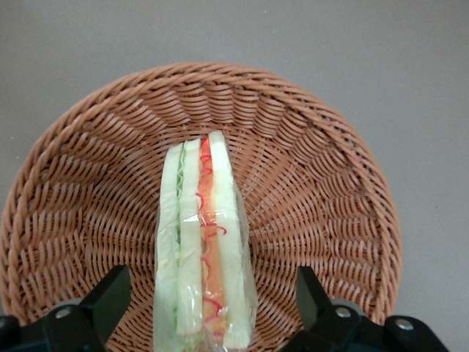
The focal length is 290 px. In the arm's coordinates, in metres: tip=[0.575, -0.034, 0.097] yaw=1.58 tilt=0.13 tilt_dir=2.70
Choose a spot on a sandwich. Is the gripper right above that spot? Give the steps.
Sandwich: pixel (202, 250)
Going straight down, the gripper lands at: (215, 270)
Offset right in the image ≈ -0.007 m
Offset up in the image ≈ 0.014 m
Image right, in the arm's axes = (cos(yaw), sin(yaw)) = (cos(1.58), sin(1.58)) = (-0.009, 1.000)
Image up, in the arm's axes = (-sin(yaw), cos(yaw)) = (-1.000, -0.009)
Move = offset right * image right + offset up * image up = -0.007 * (-0.009, 1.000) + 0.014 * (-1.000, -0.009) = (-0.014, -0.007) m
Goal = tip + move = (0.575, -0.034) + (-0.014, -0.007) = (0.561, -0.041) m
Distance to move = sqrt((-0.014)^2 + (-0.007)^2) = 0.016 m
Lined up (within 0.02 m)? 0.016 < 0.02, so yes
